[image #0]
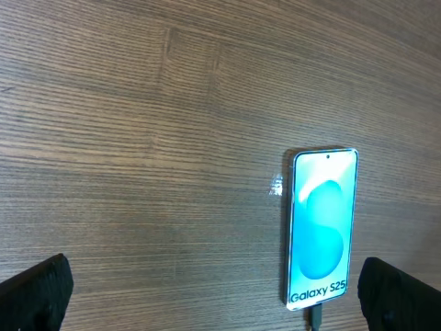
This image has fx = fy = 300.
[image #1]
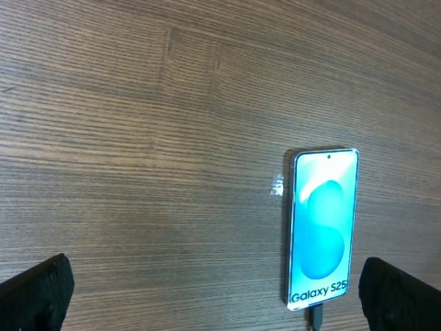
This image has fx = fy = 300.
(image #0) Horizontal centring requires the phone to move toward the left.
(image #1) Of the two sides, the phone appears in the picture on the right.
